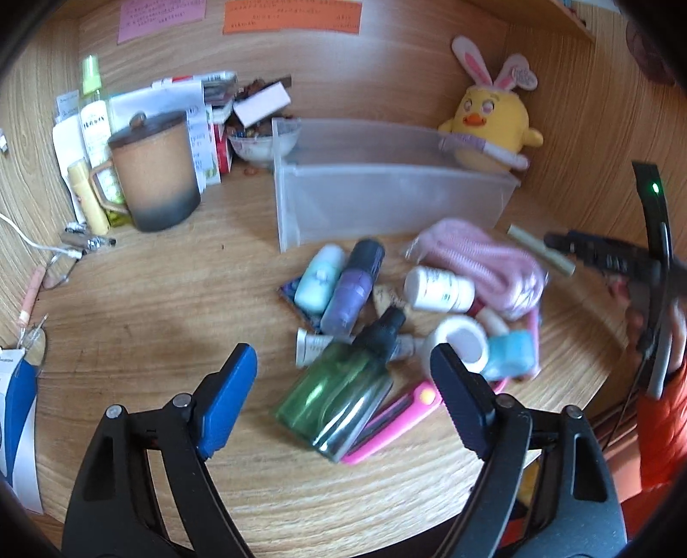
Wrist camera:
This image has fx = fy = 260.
If the robot finishes with the small teal bottle at (318, 281) and moves on to the brown mug, is its sideways motion in the image to the left or right?
(A) left (B) right
Answer:
(A)
If pixel size alone were used to judge real size, would that method underestimate or overestimate the green spray bottle at (339, 392) relative to the brown mug?
(A) underestimate (B) overestimate
Answer:
(B)
In the image, which direction should the black cap at (366, 256) be nudged to increase its distance from the brown mug, left or right?
(A) left (B) right
Answer:
(B)
If both were the same real size, which would look bigger in the photo: the green spray bottle at (339, 392) or the brown mug?
(A) the brown mug (B) the green spray bottle
Answer:
(B)
If the items were listed from top to bottom as they appear in the image, would the small teal bottle at (318, 281) come after the brown mug?
(A) no (B) yes
Answer:
(B)
